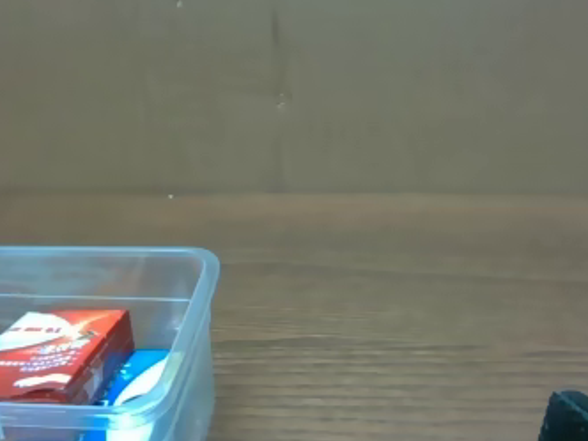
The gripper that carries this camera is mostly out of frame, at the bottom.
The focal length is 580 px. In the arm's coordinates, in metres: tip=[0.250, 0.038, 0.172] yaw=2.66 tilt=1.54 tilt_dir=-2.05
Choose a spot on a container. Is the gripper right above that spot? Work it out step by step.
Container: at (197, 321)
Spot straight below the gripper: below the image
Offset right in the image ~ -0.036 m
Offset up in the image ~ 0.149 m
Image right, in the arm's axes = (cos(yaw), sin(yaw)) = (cos(2.66), sin(2.66)) = (-0.886, 0.463)
Image up, in the arm's axes = (-sin(yaw), cos(yaw)) = (-0.463, -0.886)
Move = offset right * image right + offset up * image up = -0.036 * (-0.886, 0.463) + 0.149 * (-0.463, -0.886) = (-0.037, -0.149) m
Goal = tip + move = (0.250, 0.038) + (-0.037, -0.149) = (0.213, -0.111) m
Distance to move = sqrt((-0.037)**2 + (-0.149)**2) = 0.154 m
Lined up (within 0.02 m)? 0.154 >= 0.02, so no
